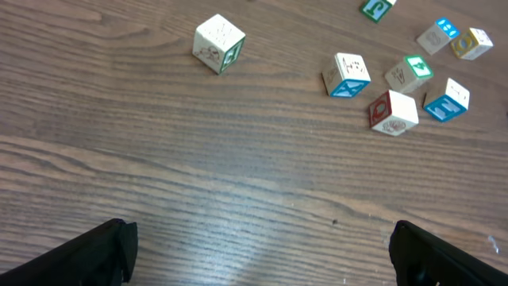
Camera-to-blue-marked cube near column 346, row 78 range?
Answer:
23.5 centimetres
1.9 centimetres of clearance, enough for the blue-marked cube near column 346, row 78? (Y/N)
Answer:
N
